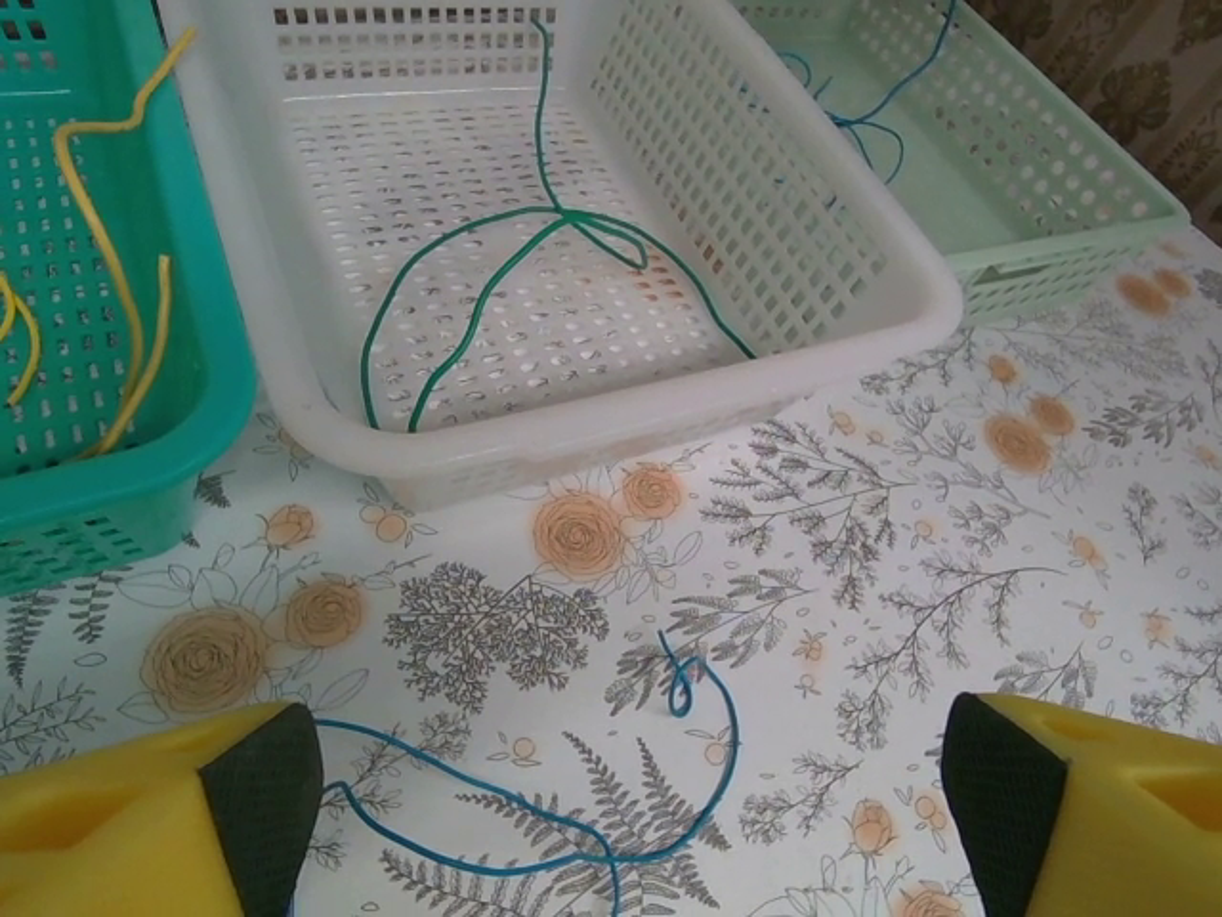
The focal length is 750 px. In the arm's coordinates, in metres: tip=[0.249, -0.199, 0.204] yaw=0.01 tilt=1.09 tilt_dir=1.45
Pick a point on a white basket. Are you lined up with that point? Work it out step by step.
White basket: pixel (363, 128)
Where the gripper would land if lowered vertically: (497, 889)
Error right in the picture ≈ -0.111 m
Error up in the picture ≈ 0.375 m
Picture right, in the arm's axes = (cos(yaw), sin(yaw)) = (cos(0.01), sin(0.01)) = (1.000, 0.010)
Picture up, in the arm's axes = (-sin(yaw), cos(yaw)) = (-0.010, 1.000)
Move = error right · picture right + error up · picture up = -0.111 · (1.000, 0.010) + 0.375 · (-0.010, 1.000) = (-0.115, 0.374) m
Target = tip + move = (0.249, -0.199) + (-0.115, 0.374) = (0.134, 0.175) m
Length of the move = √((-0.115)² + 0.374²) = 0.391 m
Lined up (within 0.02 m)? 0.391 ≥ 0.02, so no
